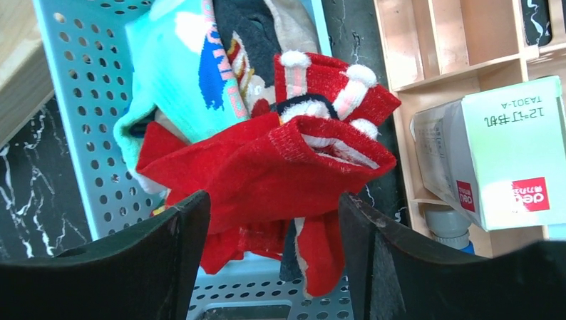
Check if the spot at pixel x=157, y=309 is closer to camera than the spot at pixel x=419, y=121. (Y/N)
Y
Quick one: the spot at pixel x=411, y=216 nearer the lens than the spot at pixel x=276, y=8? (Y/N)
N
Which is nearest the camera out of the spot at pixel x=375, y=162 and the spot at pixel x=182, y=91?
the spot at pixel x=375, y=162
